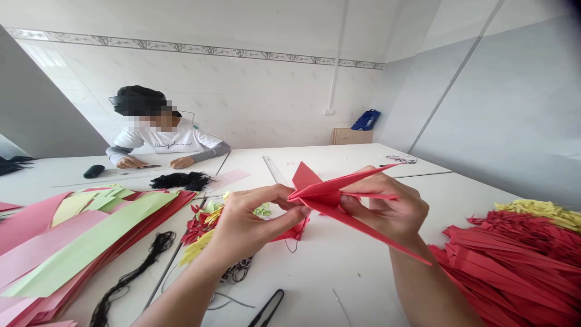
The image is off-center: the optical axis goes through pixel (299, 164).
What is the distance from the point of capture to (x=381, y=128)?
2008 mm

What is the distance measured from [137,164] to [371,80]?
2477mm

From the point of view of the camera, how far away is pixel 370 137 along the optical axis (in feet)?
7.236

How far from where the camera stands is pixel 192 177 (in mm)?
608

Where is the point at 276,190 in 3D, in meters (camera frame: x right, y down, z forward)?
(-0.023, 0.035, 0.146)

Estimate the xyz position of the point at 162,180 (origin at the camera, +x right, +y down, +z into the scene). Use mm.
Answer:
(-567, 90, 592)

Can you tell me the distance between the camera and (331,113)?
2.053m

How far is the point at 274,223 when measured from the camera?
143mm

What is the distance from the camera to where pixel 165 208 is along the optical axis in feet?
1.571

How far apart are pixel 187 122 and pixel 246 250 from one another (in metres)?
1.079

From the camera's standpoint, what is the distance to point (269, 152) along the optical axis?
1.003m

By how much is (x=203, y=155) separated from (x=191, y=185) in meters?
0.377

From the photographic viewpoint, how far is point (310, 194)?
0.131 metres

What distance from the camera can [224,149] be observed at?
0.993 metres

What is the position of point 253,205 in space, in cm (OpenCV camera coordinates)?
(-4.4, 5.3, 13.8)
